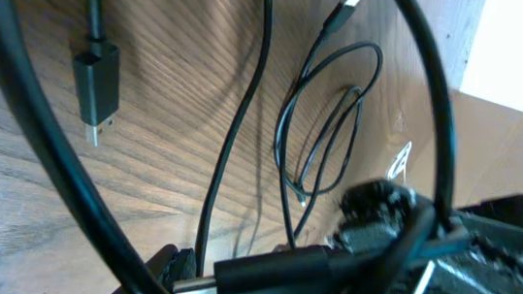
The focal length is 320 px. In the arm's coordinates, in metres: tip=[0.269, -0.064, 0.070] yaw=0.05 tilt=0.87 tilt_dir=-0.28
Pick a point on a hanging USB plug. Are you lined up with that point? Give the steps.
Hanging USB plug: at (97, 84)
Spot straight below the gripper: (103, 145)
Offset right in the picture ~ 0.003 m
Offset up in the picture ~ 0.030 m
Picture right, in the arm's axes = (cos(yaw), sin(yaw)) = (cos(0.05), sin(0.05)) = (0.999, 0.050)
Picture up, in the arm's axes = (-sin(yaw), cos(yaw)) = (-0.050, 0.999)
Move = offset right * picture right + offset up * picture up = 0.003 * (0.999, 0.050) + 0.030 * (-0.050, 0.999) = (0.001, 0.030) m
New position = tip + move = (0.269, -0.064) + (0.001, 0.030) = (0.270, -0.034) m
Distance to move = sqrt(0.001**2 + 0.030**2) = 0.030 m
Lined up (within 0.02 m)? 0.030 >= 0.02, so no
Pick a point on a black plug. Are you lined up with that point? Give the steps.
Black plug: at (270, 272)
Spot straight below the gripper: (103, 145)
Offset right in the picture ~ -0.003 m
Offset up in the picture ~ 0.014 m (measured parallel to the ground, though from here the point appears below the landing spot)
Picture right, in the arm's axes = (cos(yaw), sin(yaw)) = (cos(0.05), sin(0.05)) = (0.999, 0.050)
Picture up, in the arm's axes = (-sin(yaw), cos(yaw)) = (-0.050, 0.999)
Move = offset right * picture right + offset up * picture up = -0.003 * (0.999, 0.050) + 0.014 * (-0.050, 0.999) = (-0.004, 0.014) m
New position = tip + move = (0.269, -0.064) + (-0.004, 0.014) = (0.265, -0.050) m
Distance to move = sqrt((-0.004)**2 + 0.014**2) = 0.015 m
Lined up (within 0.02 m)? 0.015 < 0.02, so yes
